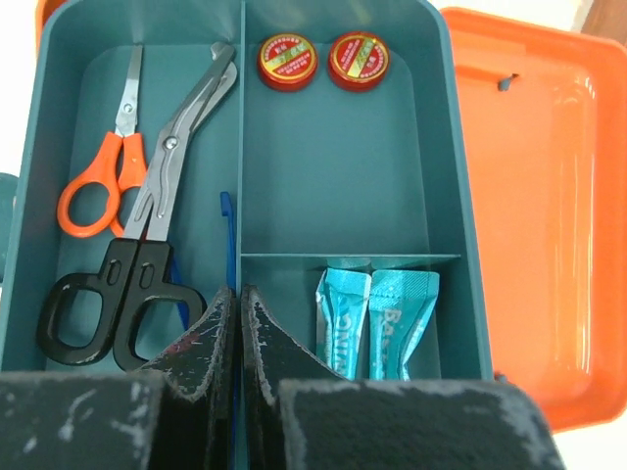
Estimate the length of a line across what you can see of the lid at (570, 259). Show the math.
True span ~ 23.7 cm
Endpoints: (537, 26), (594, 423)
Span in the image = sqrt((594 - 537)**2 + (423 - 26)**2) = 401 px
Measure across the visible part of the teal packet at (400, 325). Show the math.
True span ~ 2.0 cm
Endpoints: (370, 325), (426, 325)
Span in the image = 426 - 370 = 56 px
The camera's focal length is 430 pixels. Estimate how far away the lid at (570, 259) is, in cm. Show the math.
Distance from the camera = focal length * true span / span in the image = 430 * 23.7 / 401 = 25.4 cm
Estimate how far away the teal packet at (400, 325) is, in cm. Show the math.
Distance from the camera = focal length * true span / span in the image = 430 * 2.0 / 56 = 15.4 cm
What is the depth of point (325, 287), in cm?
15.8
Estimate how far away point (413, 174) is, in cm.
17.3
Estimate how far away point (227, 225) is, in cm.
17.0
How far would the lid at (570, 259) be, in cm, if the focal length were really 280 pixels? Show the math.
Distance from the camera = focal length * true span / span in the image = 280 * 23.7 / 401 = 16.5 cm
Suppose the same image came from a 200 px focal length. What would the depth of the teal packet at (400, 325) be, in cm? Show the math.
Distance from the camera = focal length * true span / span in the image = 200 * 2.0 / 56 = 7.1 cm
